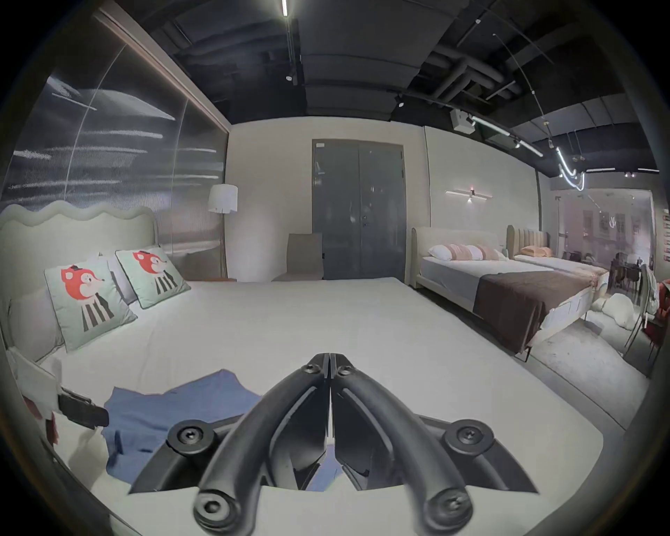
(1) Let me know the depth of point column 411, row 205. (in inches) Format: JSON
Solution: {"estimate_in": 114.3}
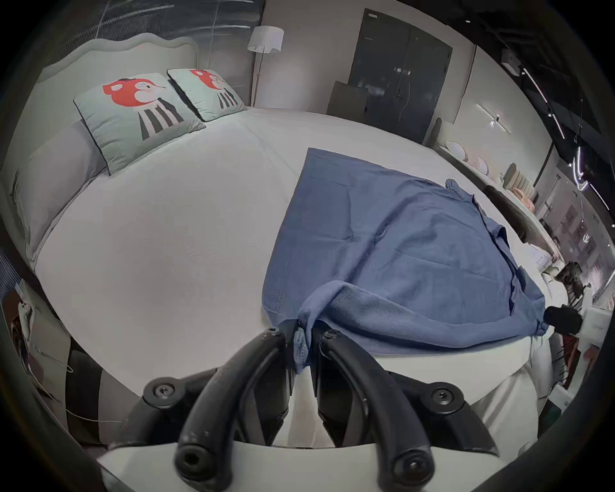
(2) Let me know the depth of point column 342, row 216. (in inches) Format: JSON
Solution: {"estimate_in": 10.1}
